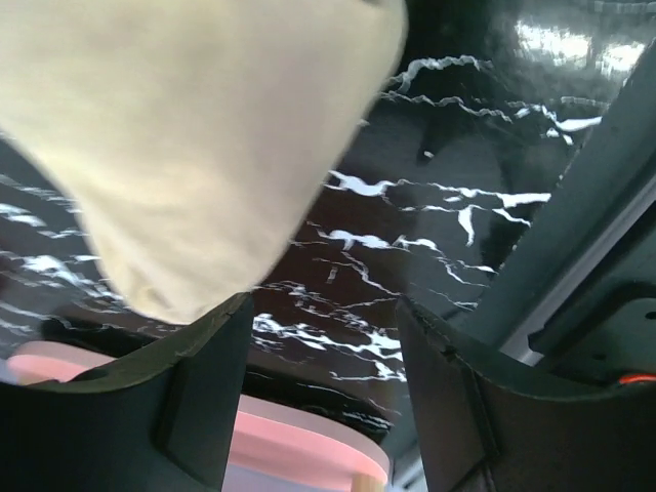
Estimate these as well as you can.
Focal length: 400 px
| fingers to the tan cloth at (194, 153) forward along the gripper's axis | 6.6 centimetres |
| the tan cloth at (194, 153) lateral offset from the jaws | 5.9 centimetres to the left |
